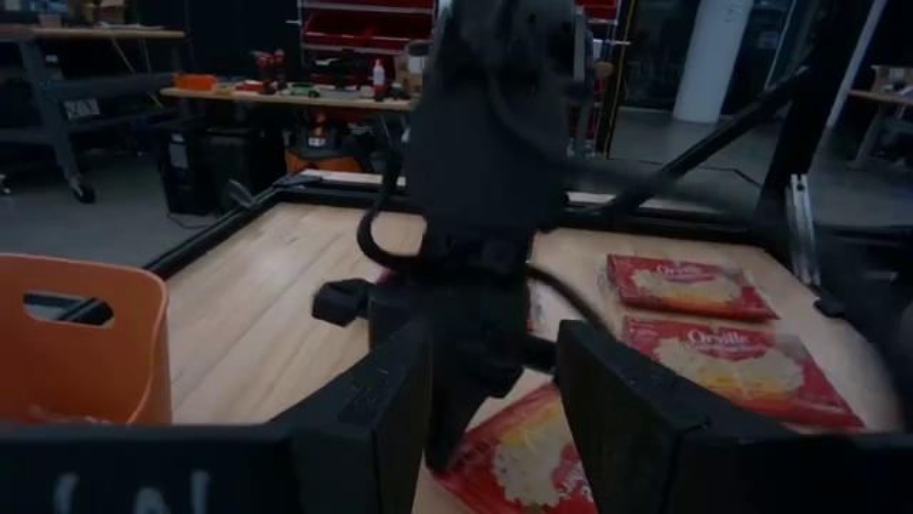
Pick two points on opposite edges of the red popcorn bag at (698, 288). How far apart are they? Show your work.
Physical size ≈ 16.2 cm
Edges: (611, 278), (760, 296)
Size in pixels = √((760 - 611)² + (296 - 278)²) = 150 px
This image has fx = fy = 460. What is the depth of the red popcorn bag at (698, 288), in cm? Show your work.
Distance = focal length · physical size / size in pixels = 460 · 16.2 / 150 = 49.7 cm
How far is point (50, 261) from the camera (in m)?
0.270
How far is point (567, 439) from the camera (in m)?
0.317
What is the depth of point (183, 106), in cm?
303.1
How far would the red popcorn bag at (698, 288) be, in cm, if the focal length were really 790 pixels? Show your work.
Distance = focal length · physical size / size in pixels = 790 · 16.2 / 150 = 85.3 cm
